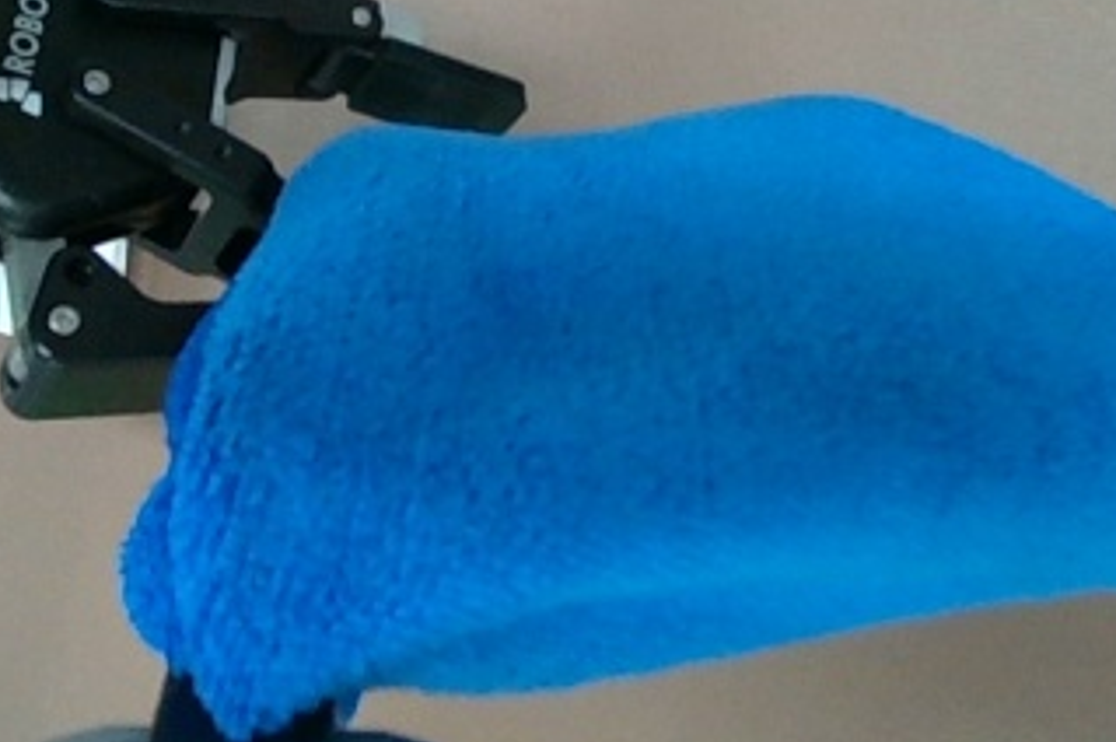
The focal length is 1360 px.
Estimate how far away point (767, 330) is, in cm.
14.6
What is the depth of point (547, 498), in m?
0.136
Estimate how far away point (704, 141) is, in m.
0.166
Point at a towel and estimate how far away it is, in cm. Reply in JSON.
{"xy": [540, 411], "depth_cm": 14.0}
